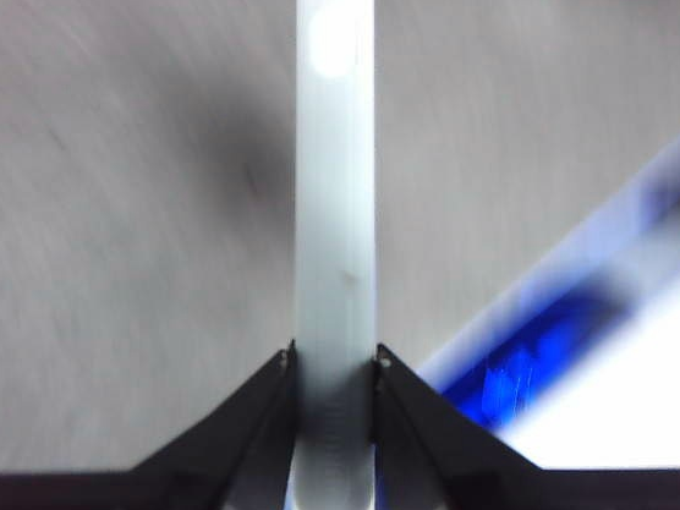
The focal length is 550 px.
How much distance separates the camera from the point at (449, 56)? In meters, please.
~0.340m
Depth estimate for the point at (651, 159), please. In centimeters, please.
~32.7cm
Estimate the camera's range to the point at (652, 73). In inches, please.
~13.1in
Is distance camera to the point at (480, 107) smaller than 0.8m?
yes
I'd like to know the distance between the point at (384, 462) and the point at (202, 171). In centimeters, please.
~25.5cm
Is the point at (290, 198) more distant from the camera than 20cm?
yes
